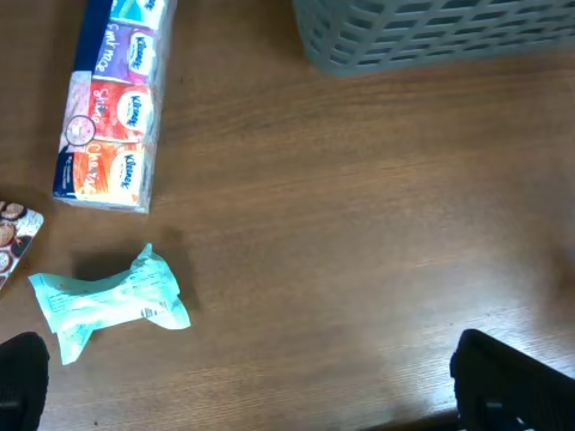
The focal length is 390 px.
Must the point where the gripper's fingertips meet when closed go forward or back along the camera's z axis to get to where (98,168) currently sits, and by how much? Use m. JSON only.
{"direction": "forward", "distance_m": 0.222}

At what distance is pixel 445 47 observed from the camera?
374 millimetres

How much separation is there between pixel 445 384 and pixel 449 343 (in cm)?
4.1

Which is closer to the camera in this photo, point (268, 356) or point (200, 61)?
point (268, 356)

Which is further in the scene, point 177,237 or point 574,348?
point 574,348

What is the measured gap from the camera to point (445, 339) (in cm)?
39.4

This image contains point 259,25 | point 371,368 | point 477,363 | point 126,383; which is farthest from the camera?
point 259,25

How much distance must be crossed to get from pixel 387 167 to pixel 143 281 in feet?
0.864

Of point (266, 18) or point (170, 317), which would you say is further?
point (266, 18)

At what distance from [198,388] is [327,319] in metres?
0.139

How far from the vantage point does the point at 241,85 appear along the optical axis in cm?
39.9

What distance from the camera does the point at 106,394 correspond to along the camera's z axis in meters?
0.347

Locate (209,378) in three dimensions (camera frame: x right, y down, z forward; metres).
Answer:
(-0.074, 0.154, 0.360)

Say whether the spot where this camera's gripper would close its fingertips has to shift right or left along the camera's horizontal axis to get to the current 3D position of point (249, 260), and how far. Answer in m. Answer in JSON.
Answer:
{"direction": "left", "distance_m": 0.031}

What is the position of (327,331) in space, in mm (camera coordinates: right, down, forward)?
(38, 112, 380)

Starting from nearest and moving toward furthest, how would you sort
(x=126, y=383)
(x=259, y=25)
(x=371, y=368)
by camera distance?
(x=126, y=383) < (x=371, y=368) < (x=259, y=25)

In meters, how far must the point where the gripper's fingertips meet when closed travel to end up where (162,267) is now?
0.269

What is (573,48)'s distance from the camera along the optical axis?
45.3 cm

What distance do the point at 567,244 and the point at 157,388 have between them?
0.440 meters

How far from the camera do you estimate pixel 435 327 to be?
1.294ft

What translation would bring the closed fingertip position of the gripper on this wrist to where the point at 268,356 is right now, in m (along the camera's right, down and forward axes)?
(-0.012, 0.100, 0.275)

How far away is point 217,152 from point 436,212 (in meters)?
0.232

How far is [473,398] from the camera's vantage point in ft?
0.287

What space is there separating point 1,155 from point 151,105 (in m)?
0.163

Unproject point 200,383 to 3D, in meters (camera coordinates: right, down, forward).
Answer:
(-0.082, 0.158, 0.359)

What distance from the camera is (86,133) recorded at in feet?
1.046

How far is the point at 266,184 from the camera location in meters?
0.390
